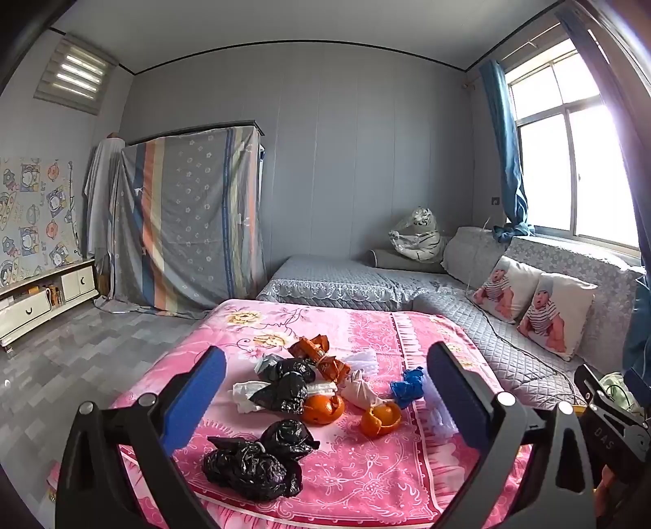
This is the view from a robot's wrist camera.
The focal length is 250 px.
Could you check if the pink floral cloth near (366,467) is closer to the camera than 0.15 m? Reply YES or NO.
NO
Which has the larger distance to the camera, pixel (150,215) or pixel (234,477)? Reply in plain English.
For pixel (150,215) versus pixel (234,477), the deeper object is pixel (150,215).
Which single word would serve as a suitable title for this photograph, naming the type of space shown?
Room
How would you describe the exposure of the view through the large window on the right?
The view through the window is overexposed and appears almost entirely white.
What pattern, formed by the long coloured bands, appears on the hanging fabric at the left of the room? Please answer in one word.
Stripes
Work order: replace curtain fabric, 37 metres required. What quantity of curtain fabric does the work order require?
37 metres
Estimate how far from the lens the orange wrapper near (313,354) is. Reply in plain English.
The orange wrapper near (313,354) lies at roughly 0.44 m from the camera.
